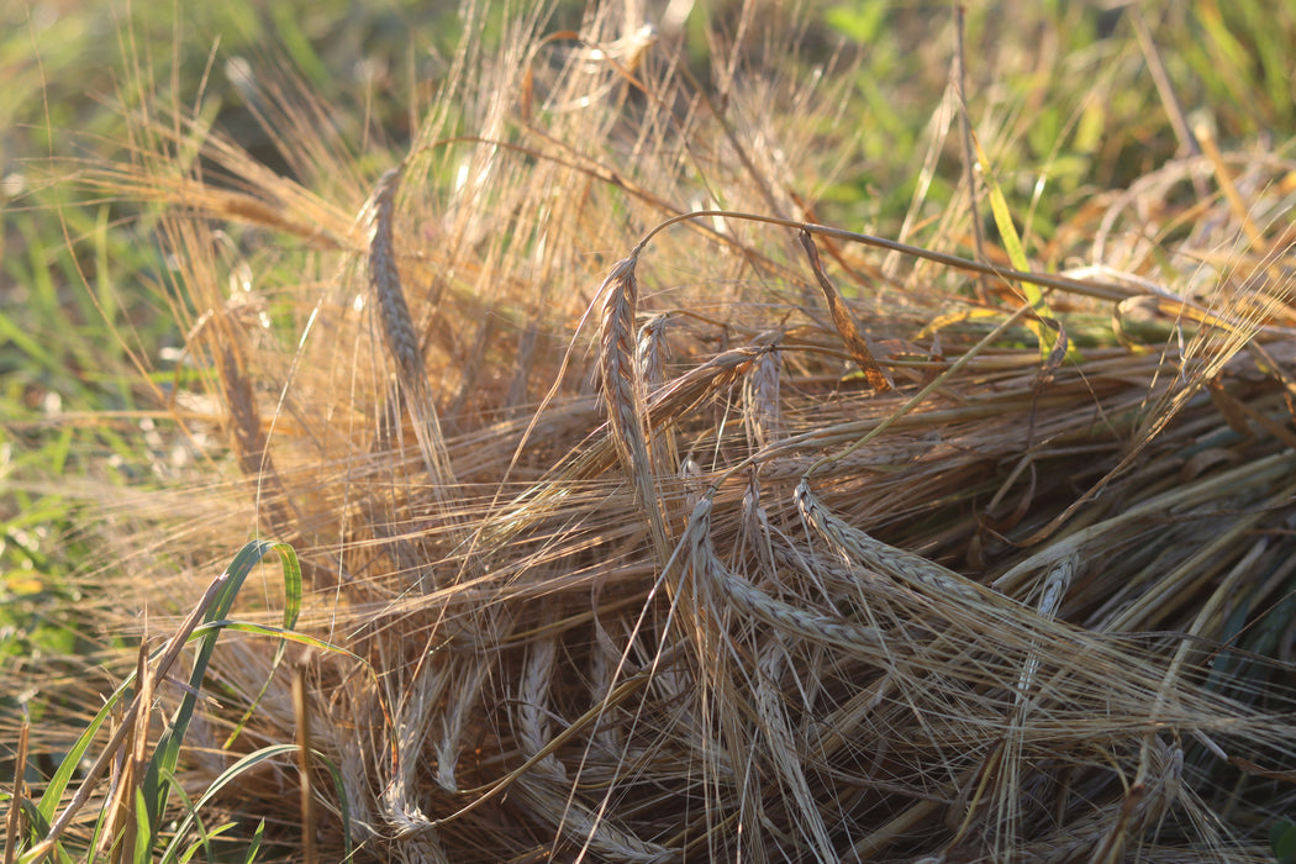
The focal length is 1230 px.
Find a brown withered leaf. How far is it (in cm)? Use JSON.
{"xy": [847, 321], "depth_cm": 49.8}
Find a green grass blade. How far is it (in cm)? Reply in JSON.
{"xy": [204, 657], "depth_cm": 45.7}
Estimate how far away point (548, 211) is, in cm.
65.1
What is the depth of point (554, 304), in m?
0.65
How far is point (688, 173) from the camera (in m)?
0.71
